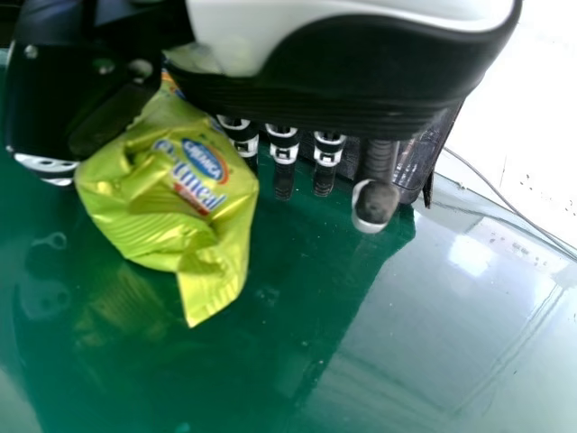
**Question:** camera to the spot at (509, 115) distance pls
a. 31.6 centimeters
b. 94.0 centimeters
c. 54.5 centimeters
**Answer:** c. 54.5 centimeters

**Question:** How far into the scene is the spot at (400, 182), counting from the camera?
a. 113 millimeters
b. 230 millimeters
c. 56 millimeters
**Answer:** b. 230 millimeters

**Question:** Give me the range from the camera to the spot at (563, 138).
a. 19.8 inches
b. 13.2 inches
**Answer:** a. 19.8 inches

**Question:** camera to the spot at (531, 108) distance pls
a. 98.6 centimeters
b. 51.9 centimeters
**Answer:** b. 51.9 centimeters

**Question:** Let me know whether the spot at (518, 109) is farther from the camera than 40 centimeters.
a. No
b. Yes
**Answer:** b. Yes

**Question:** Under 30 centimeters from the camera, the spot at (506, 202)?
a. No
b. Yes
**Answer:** a. No

